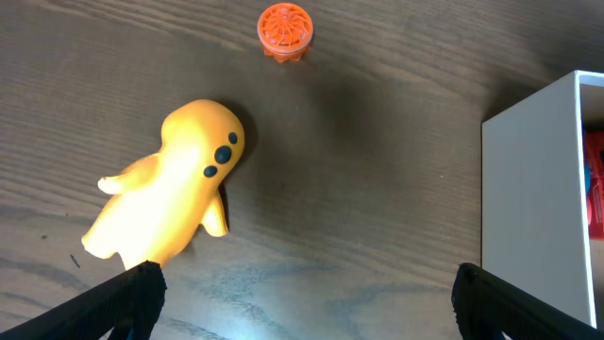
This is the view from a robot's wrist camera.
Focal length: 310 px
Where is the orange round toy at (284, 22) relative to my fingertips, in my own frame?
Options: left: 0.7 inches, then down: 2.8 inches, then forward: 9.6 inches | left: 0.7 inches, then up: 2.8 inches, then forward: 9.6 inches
left: 0.7 inches, then up: 2.8 inches, then forward: 9.6 inches
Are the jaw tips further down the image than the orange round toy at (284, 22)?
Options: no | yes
yes
